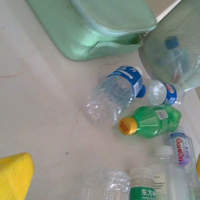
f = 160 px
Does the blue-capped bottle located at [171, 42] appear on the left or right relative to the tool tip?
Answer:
Looks like right.
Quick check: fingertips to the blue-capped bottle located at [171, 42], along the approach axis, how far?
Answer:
Something like 34.5 cm.
